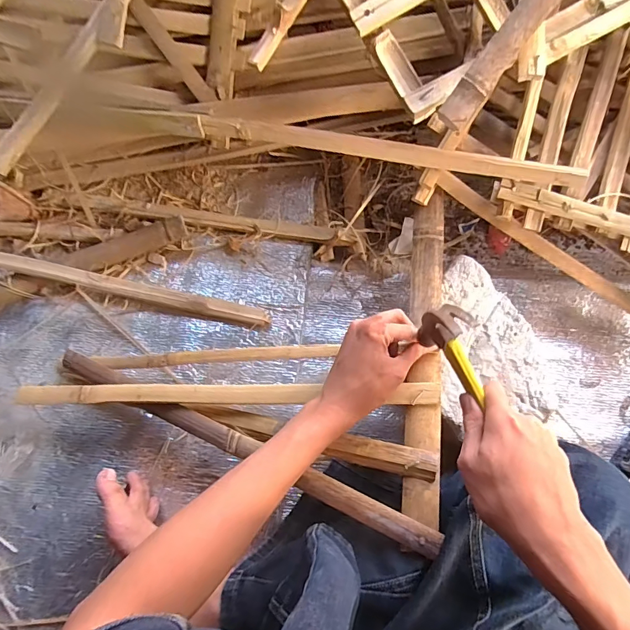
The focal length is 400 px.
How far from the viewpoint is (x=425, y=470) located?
1.278 ft

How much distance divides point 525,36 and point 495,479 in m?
0.43

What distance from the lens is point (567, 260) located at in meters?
0.49

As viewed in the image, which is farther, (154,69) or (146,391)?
(154,69)

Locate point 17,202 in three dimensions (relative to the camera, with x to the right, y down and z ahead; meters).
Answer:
(-0.442, -0.160, 0.675)

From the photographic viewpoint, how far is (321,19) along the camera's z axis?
63.2cm

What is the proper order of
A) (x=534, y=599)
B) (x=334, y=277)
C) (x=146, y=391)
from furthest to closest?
1. (x=334, y=277)
2. (x=146, y=391)
3. (x=534, y=599)

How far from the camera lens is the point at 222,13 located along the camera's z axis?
23.90 inches

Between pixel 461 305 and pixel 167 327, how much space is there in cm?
39.2

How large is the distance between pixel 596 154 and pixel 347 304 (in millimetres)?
357

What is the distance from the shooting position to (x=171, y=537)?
305mm

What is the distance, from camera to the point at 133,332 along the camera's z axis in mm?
577

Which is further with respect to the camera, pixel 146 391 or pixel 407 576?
pixel 146 391

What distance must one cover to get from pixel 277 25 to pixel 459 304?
0.34 meters

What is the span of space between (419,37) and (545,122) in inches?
8.79

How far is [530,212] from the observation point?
477 millimetres

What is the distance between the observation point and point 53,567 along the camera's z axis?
0.47 meters

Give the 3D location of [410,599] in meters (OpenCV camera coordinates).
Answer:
(0.091, 0.271, 0.343)

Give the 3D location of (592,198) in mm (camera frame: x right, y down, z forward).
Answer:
(333, -135, 477)

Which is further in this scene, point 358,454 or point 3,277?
point 3,277

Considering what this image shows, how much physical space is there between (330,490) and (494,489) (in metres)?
0.18

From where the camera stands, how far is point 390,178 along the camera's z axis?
66.4 cm

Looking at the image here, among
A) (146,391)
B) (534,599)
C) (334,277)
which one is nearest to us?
(534,599)
